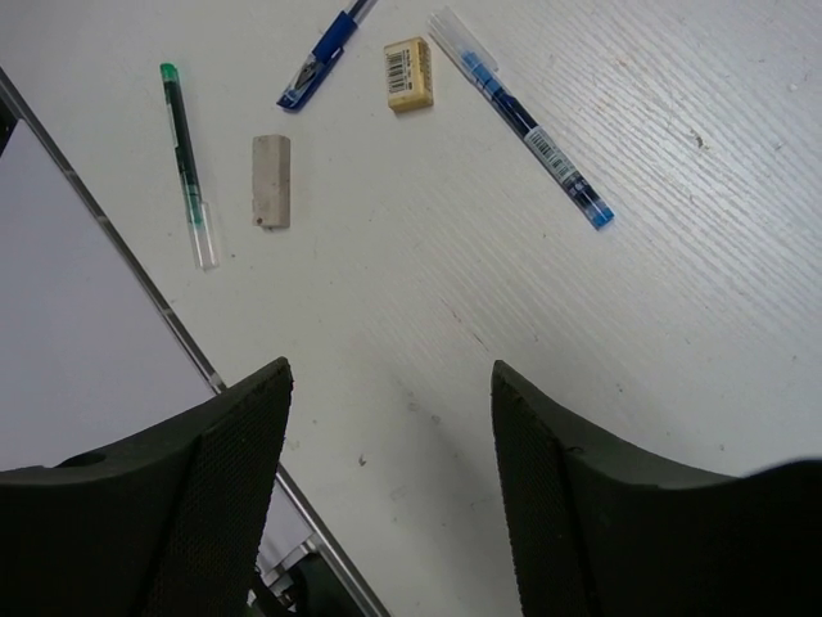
(1) How far away along the pointing direction is the blue pen at [450, 32] from the gripper fingertips, in inches?
Solution: 8.0
(2) How far away along the pointing direction is the green pen at [195, 206] from the gripper fingertips, in inches?
Solution: 7.4
(3) How far away along the pointing direction is the beige eraser at [272, 148] from the gripper fingertips, in inches?
Solution: 7.3
(4) Estimate the left/right move needed to align the gripper with the blue pen at [450, 32]. Use inches. Positive means right.
Solution: 1.0
(5) how far is the beige eraser at [272, 148] off the gripper centerline, left or right, in inches? Positive means right.
Solution: -3.1
(6) How far across, left or right, is the green pen at [195, 206] from the jaws, in inches? Use signs: + is right.
Solution: -5.5
